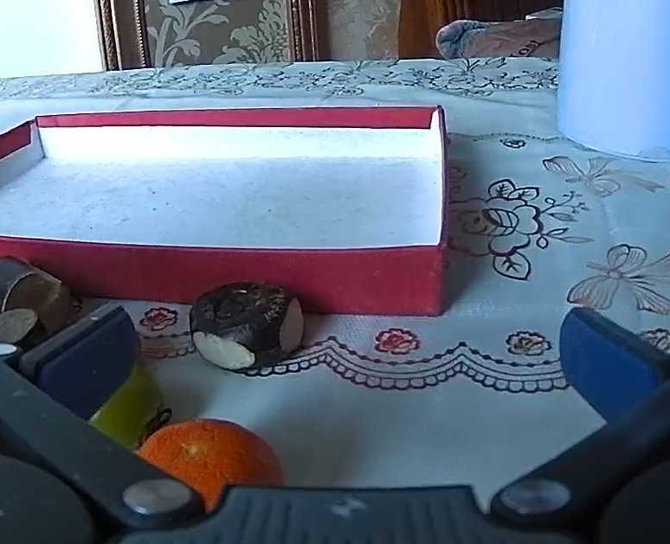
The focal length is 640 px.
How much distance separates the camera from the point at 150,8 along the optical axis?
100.2 centimetres

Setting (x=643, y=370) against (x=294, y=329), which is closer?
(x=643, y=370)

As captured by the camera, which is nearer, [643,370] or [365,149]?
[643,370]

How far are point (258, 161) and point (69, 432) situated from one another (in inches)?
14.90

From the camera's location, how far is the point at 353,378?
0.802 ft

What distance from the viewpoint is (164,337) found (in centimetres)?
27.3

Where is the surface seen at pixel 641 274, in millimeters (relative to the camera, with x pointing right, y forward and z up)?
(145, 282, -6)

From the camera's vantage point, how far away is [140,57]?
3.363 feet

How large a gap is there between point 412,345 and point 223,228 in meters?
0.14

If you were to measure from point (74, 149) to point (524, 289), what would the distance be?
1.165 ft

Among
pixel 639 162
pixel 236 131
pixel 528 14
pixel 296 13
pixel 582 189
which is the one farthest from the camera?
pixel 528 14

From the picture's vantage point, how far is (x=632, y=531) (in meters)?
0.05

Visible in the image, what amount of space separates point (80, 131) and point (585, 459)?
1.550 ft

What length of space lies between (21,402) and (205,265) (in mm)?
198

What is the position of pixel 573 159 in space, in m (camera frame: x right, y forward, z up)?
(0.160, 0.407, 0.072)

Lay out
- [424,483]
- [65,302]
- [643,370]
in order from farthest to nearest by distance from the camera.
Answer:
[65,302]
[424,483]
[643,370]

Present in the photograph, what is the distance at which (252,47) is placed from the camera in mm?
1133

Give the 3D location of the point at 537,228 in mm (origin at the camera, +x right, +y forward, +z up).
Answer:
(108, 334, 21)

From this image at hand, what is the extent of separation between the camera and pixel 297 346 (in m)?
0.26

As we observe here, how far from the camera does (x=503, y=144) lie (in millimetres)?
444

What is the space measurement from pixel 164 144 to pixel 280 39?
2.560 ft

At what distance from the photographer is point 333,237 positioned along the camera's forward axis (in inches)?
13.35

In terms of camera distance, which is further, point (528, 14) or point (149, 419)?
point (528, 14)
